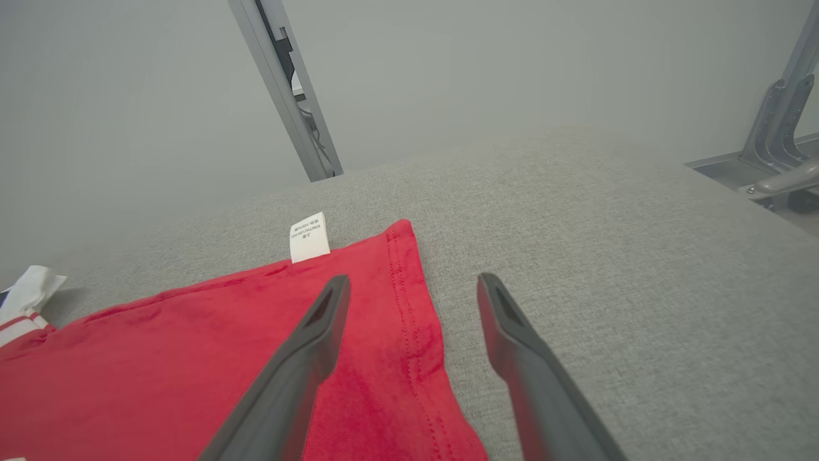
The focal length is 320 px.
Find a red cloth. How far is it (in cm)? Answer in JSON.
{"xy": [123, 386], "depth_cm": 16.0}
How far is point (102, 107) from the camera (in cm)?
51.6
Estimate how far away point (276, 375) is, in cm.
6.9
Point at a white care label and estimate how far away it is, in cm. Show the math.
Location: (308, 231)
Edges: (290, 240), (326, 234)
Size in pixels = √((326 - 290)² + (240 - 234)²) = 36 px
Physical size ≈ 2.5 cm
Depth = focal length · physical size / size in pixels = 320 · 2.5 / 36 = 22.2 cm
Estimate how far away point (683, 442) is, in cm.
11.0
